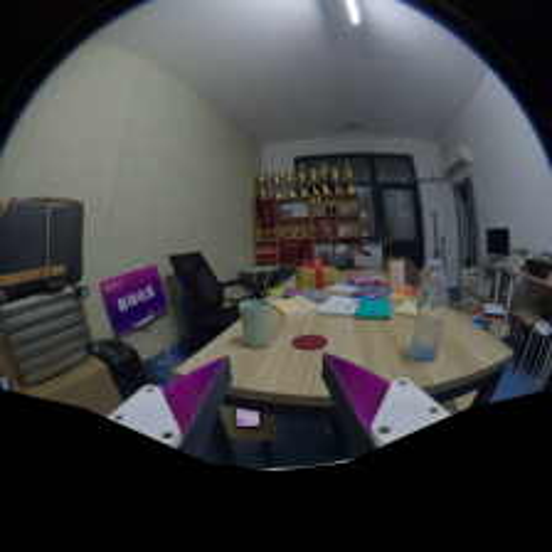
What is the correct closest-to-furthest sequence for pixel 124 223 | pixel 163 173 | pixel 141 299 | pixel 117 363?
pixel 117 363 → pixel 124 223 → pixel 141 299 → pixel 163 173

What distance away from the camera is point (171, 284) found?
1.889 m

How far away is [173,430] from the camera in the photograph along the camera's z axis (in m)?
0.060

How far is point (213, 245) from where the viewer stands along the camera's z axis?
2576 millimetres

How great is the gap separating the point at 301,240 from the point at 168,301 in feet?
8.033

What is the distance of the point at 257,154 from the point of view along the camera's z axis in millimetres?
3696

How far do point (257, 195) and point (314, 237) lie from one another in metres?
1.284

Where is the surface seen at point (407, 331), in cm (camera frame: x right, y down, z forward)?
(37.6, 16.3, 52.2)

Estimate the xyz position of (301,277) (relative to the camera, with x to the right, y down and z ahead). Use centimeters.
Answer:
(13.2, 1.3, 115.6)

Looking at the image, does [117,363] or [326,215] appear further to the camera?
[326,215]

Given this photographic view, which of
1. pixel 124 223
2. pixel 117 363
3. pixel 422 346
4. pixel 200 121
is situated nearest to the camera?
pixel 422 346

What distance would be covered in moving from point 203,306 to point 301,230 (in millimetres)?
2402

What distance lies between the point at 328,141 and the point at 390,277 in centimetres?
349.0

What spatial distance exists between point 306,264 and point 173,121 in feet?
6.597

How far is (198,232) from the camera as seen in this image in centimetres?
227.8

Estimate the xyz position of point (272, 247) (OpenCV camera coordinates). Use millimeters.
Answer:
(-90, -480, 3797)

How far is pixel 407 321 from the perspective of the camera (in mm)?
593

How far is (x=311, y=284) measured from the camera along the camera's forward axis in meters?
1.151

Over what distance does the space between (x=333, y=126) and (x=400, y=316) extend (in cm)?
361.1

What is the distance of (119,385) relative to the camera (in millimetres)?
751

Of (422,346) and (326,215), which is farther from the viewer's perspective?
(326,215)

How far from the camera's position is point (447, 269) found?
10.567 feet

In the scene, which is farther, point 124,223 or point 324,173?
point 324,173
